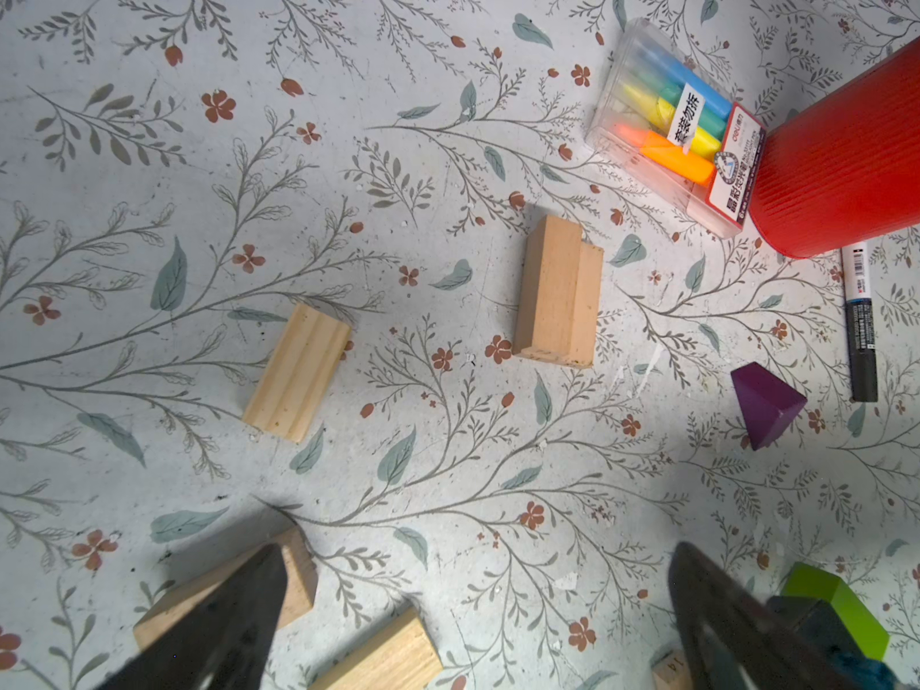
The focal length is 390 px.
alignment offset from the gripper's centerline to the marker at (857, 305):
right 32.9 cm, then down 3.2 cm
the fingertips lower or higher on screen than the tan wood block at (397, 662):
higher
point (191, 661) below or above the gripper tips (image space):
below
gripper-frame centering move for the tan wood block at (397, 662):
left 3.8 cm, then down 12.9 cm
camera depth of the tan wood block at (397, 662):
19.2 cm
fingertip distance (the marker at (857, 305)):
41.2 cm
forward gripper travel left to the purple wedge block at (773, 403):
16.1 cm
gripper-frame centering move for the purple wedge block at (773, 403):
right 20.8 cm, then down 6.7 cm
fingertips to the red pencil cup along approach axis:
19.2 cm
